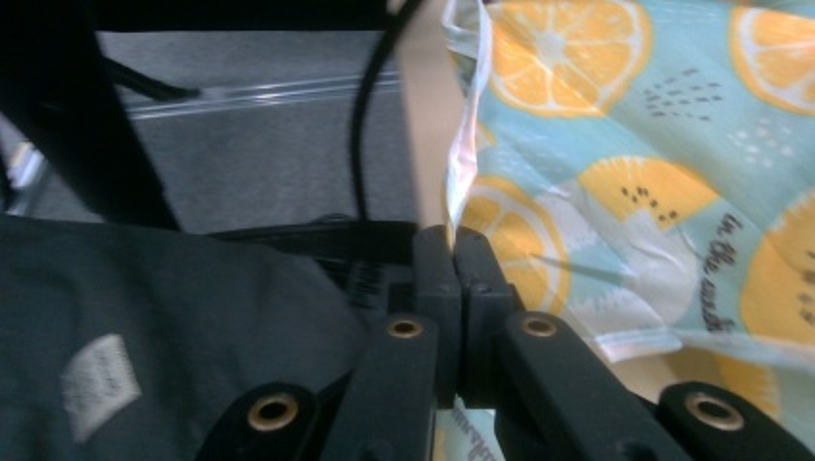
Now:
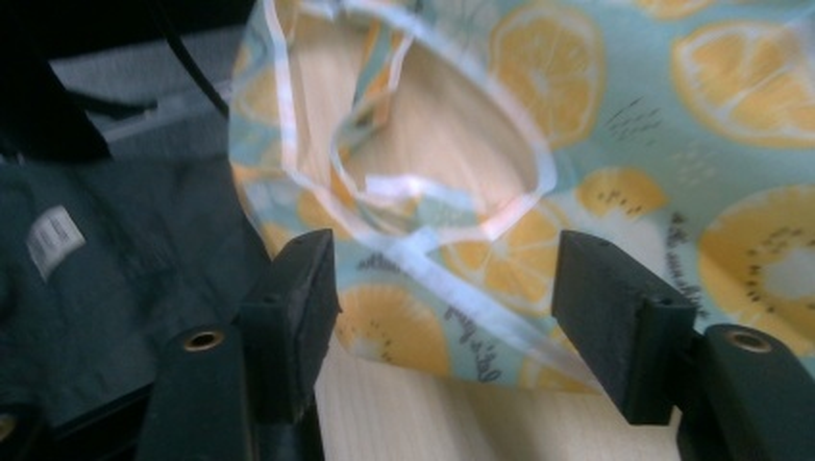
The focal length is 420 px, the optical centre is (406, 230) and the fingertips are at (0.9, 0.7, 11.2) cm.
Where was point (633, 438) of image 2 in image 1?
out of view
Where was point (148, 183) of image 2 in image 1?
[221, 295]
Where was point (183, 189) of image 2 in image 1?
[264, 313]
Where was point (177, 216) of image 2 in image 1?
[254, 358]
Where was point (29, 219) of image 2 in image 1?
[70, 344]
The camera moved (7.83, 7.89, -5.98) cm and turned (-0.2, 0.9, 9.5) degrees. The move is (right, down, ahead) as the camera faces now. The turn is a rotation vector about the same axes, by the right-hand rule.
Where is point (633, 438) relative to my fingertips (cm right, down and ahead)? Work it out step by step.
In image 1: out of view, so can't triangulate
Estimated depth ~ 12.4 cm
Right of the camera ~ 6.8 cm
Down from the camera ~ 6.3 cm
From the fingertips = (right, down, depth) - fingertips = (6.8, 6.3, 12.4) - (0.9, 0.7, 11.2) = (5.9, 5.6, 1.2) cm
Would closing now pinch that exact spot? no
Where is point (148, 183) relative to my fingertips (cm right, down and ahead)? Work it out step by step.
In image 1: (221, 295)
Lens distortion: small
Without the rotation = (221, 295) rotated by (0.2, -0.9, -9.5) degrees = (226, 324)
Parallax in y = 324 - 183 = 141 px
Pixels from centre = 324 - 230 = 94 px
Depth = (focal length * move down - pixels from centre * move ahead) / parallax = (420 * 7.89 - 94 * (-5.98)) / 141 = (3313.8 - (-562.12)) / 141 = 3875.92 / 141 = 27.5 cm
Right of the camera ~ -17.1 cm
Down from the camera ~ -3.1 cm
From the fingertips = (right, down, depth) - fingertips = (-17.1, -3.1, 27.5) - (0.9, 0.7, 11.2) = (-18.0, -3.8, 16.3) cm
Would closing now pinch that exact spot? no
